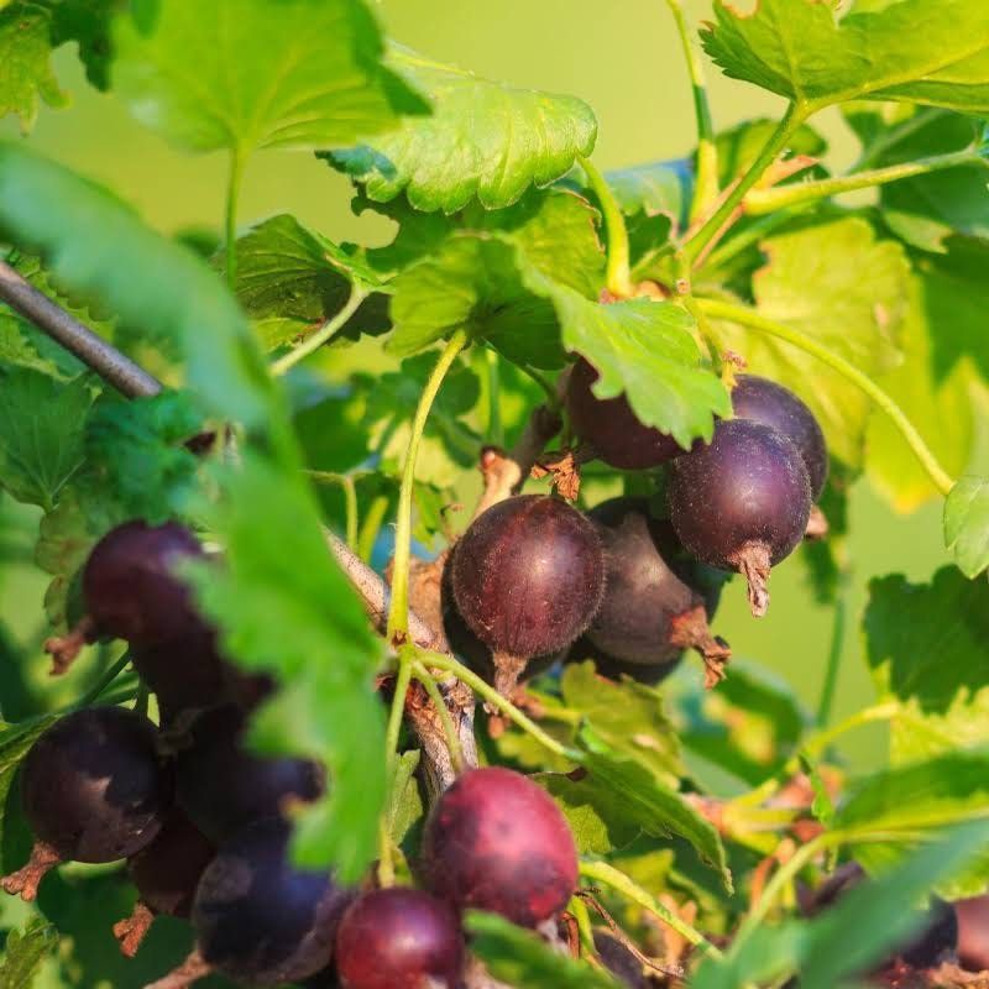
Operator: Planning a pinch grasp: is the ripe berry cluster near (637,553) narrower than the 2 cm finger gap?
Robot: no
Operator: Give me the longest visible dimension of the berry stem near (406,495).
Robot: 2.5 cm.
Operator: Width across the dark purple gooseberry near (527,579), please.
Robot: Approximately 1.2 cm.
Operator: Depth reading at the berry stem near (406,495)?
Robot: Its depth is about 16.1 cm.
